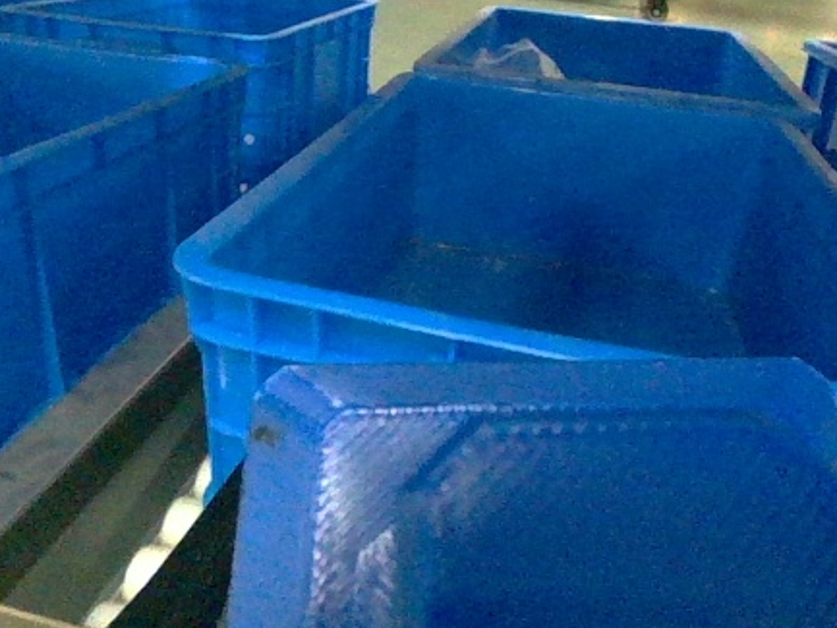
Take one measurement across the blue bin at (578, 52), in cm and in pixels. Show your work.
True size ≈ 35.1 cm
Opposite edges: (456, 33), (796, 86)
Apparent size = √((796 - 456)² + (86 - 33)²) = 344 px
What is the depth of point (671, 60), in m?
1.051
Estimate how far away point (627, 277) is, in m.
0.681
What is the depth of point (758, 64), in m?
0.846
